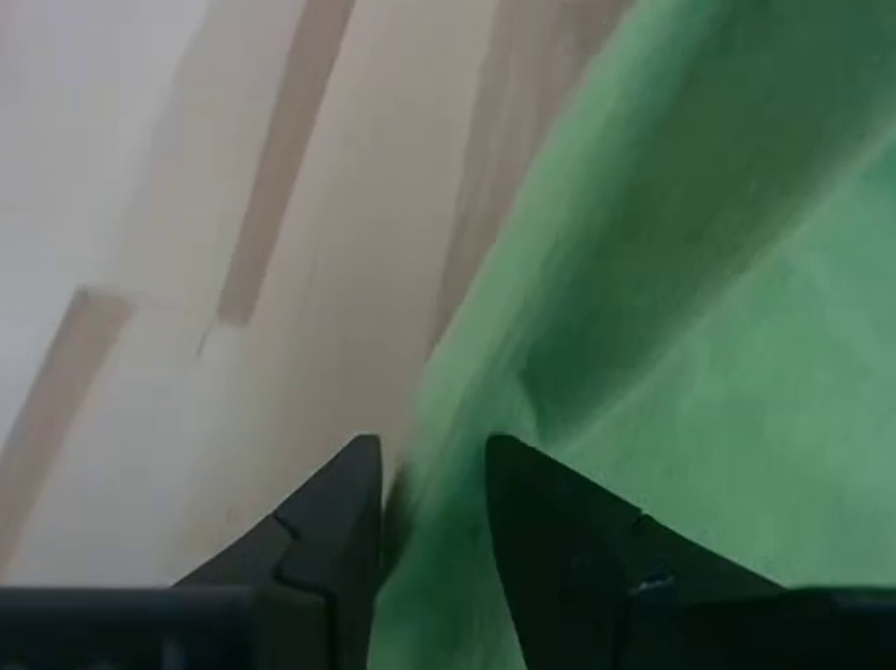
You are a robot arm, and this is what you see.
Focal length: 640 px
Operator: Starting from the current fingertip position, how should the arm move in the gripper frame to reach the cloth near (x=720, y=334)?
Robot: 3.0 in to the right / 0.1 in up / 2.1 in forward.
